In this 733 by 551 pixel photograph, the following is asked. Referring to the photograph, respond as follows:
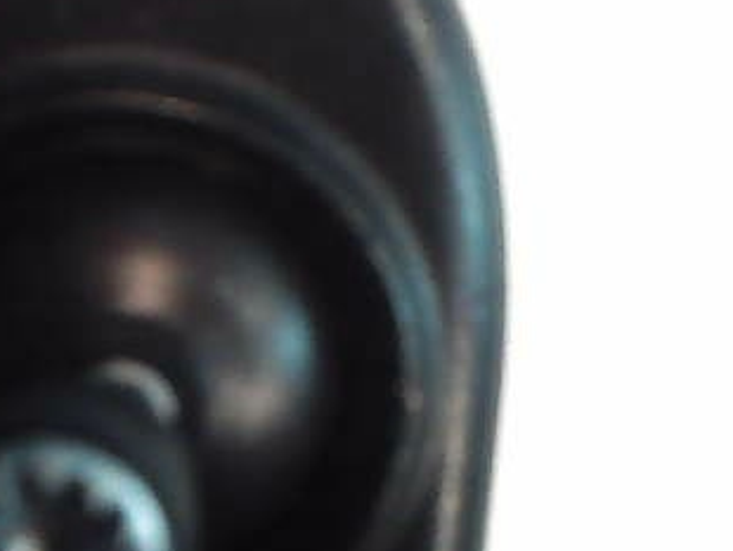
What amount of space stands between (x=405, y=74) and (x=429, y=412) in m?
0.018

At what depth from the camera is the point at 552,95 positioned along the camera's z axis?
9.0 cm

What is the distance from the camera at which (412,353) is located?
0.192ft

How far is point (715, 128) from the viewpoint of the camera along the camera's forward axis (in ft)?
0.299

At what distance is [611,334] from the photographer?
0.095m

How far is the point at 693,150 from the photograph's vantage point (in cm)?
9.1

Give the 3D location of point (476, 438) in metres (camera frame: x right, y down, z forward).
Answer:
(0.006, 0.009, 0.060)

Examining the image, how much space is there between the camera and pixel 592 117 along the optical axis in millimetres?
90

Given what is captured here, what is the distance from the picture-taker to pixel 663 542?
100 mm

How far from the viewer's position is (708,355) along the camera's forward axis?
0.314 feet

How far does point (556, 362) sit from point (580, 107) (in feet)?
0.072

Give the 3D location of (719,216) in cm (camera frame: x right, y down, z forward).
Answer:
(2.9, -0.5, 9.3)

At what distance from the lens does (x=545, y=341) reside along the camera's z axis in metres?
0.095

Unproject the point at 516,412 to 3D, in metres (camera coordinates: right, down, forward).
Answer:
(0.013, 0.012, 0.097)
